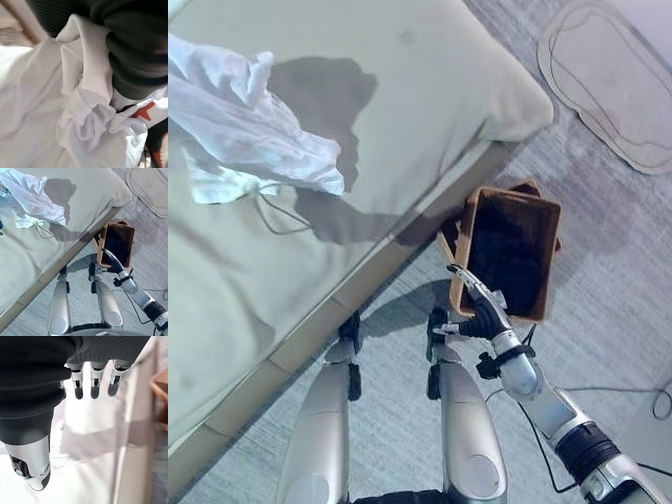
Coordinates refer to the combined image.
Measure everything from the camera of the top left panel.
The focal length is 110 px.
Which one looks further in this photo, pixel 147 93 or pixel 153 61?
pixel 147 93

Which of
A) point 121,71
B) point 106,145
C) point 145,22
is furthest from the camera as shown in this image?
point 106,145

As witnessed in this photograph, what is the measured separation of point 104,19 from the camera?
6.6 centimetres

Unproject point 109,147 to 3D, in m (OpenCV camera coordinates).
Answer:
(0.022, 0.055, 0.091)

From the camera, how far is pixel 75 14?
6.5 centimetres

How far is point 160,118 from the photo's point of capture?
0.11m

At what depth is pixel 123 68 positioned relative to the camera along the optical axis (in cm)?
6.3

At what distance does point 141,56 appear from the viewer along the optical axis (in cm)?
6.2

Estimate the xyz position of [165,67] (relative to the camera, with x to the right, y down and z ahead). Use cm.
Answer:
(3.8, -0.8, 5.0)

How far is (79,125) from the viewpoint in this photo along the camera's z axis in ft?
0.26

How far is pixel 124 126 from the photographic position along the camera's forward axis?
0.324 ft

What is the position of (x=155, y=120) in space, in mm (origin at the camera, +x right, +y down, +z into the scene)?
(72, 37, 107)

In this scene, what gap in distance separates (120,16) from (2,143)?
13.7cm

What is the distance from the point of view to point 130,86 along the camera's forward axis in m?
0.07

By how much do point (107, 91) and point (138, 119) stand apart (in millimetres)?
60

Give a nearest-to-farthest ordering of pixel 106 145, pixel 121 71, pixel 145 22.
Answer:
pixel 145 22
pixel 121 71
pixel 106 145

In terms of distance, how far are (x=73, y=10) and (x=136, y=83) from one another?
2.21 inches

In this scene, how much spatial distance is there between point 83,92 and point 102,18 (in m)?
0.04

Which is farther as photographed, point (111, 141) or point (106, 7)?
point (111, 141)

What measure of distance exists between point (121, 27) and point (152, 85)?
0.04 metres

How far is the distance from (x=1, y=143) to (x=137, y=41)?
0.14m

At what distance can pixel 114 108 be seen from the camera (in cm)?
9.5

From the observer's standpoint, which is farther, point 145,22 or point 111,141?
point 111,141
